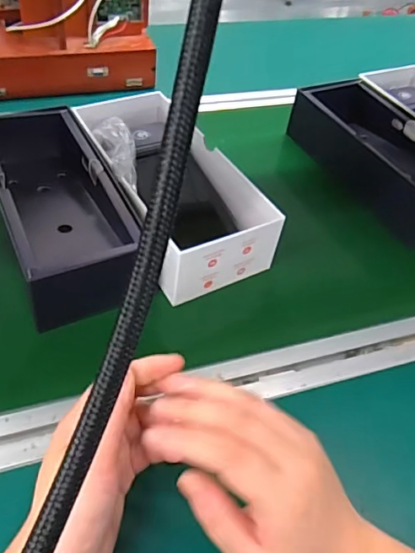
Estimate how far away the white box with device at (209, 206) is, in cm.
55.0
